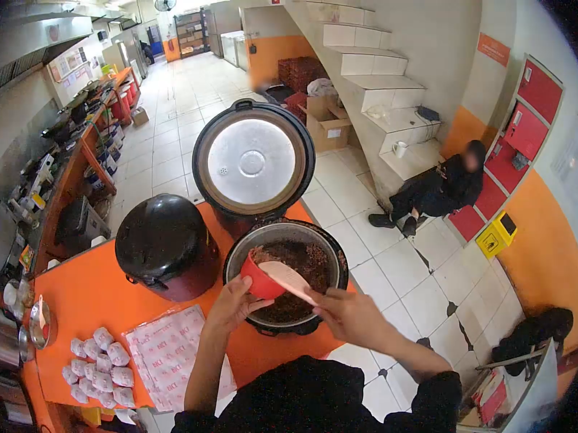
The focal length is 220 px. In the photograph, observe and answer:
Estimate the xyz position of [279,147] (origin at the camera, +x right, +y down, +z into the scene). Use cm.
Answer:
(-1.9, -15.1, 47.1)

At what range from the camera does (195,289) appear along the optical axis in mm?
534

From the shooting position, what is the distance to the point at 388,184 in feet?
5.565

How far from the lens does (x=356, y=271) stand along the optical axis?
4.999 feet

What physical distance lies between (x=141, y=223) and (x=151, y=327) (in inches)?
13.03

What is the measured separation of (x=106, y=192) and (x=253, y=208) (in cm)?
221.8

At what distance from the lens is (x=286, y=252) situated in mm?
566

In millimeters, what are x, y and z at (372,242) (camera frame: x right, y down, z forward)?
(650, 197, 1627)

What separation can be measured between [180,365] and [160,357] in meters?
0.070

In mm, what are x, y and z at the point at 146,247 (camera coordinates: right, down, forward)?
(-344, 78, 456)

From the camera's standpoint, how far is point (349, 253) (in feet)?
5.192

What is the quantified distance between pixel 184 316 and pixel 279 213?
1.391 ft

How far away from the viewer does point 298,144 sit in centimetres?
46.9

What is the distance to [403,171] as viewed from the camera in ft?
5.367

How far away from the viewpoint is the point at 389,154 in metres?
1.646

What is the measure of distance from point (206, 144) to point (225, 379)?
22.82 inches

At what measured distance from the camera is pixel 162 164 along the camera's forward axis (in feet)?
7.464
